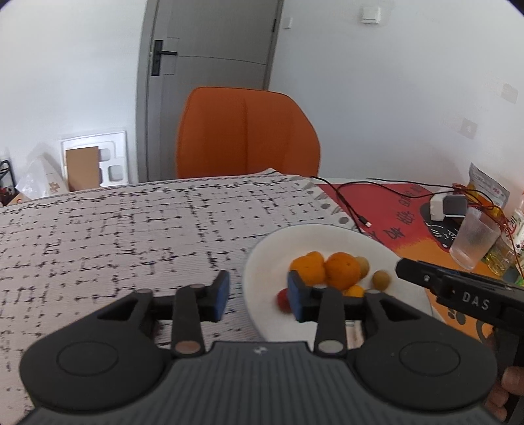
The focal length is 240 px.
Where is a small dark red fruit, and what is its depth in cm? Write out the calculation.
Pixel: (281, 303)
Edges: (280, 290), (285, 313)
Span in the image = √((285 - 280)² + (313 - 290)²) = 24 px
Physical span ≈ 2.2 cm
Distance from the camera = focal length · physical span / span in the image = 240 · 2.2 / 24 = 22.0 cm
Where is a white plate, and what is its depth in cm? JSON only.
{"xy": [271, 256], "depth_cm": 25.5}
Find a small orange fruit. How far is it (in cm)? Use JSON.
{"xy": [343, 269], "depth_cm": 24.1}
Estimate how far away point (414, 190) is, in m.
0.622
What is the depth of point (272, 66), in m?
1.456
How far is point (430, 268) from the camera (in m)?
0.152
